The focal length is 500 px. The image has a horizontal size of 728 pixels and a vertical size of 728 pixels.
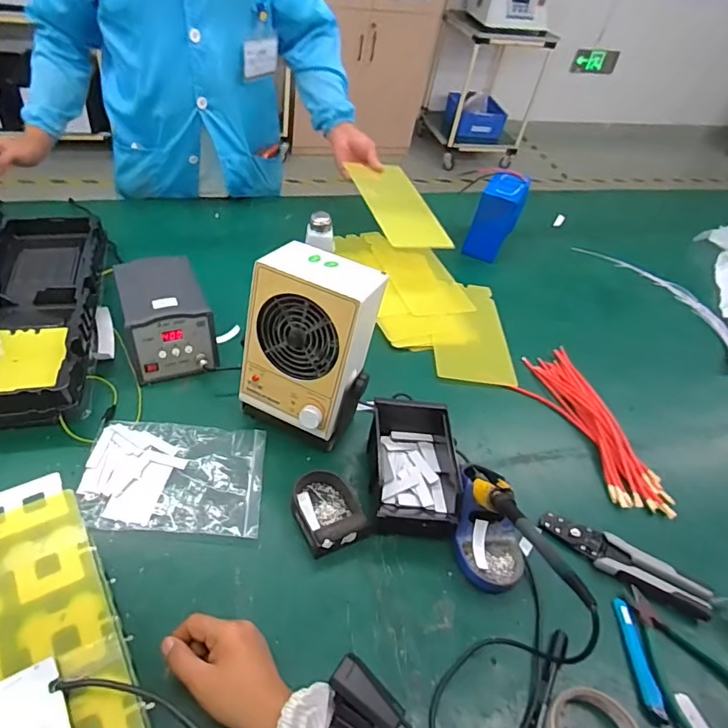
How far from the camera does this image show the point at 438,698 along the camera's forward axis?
0.498m

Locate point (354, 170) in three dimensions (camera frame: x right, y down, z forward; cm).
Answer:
(-2.8, -39.2, 104.4)

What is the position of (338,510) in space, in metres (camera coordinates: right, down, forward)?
(-0.036, 0.189, 0.624)

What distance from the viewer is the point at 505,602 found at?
59.2 cm

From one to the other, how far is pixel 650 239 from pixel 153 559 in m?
1.234

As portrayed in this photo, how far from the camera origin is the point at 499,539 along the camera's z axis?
2.065 feet

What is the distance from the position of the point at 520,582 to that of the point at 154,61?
106.9 cm

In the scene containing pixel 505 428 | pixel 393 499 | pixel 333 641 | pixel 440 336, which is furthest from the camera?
pixel 440 336

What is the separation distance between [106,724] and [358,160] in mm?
1012

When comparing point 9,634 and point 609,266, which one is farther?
point 609,266

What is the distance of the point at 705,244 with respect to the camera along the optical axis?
124.3 cm

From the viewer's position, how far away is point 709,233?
1249 millimetres

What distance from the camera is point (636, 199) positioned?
132.2 centimetres

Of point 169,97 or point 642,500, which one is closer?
point 642,500

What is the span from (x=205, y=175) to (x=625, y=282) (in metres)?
0.958

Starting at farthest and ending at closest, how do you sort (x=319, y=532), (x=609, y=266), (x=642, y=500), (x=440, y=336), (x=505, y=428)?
(x=609, y=266) > (x=440, y=336) > (x=505, y=428) > (x=642, y=500) > (x=319, y=532)

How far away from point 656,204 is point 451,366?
82.6 cm

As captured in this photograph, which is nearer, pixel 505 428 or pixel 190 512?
pixel 190 512

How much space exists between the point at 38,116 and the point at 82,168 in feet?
5.230

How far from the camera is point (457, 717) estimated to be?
489 mm

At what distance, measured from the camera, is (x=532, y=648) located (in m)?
0.551

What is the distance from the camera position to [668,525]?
70.2 cm

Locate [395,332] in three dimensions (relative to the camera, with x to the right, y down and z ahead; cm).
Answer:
(4.8, -5.1, 88.5)
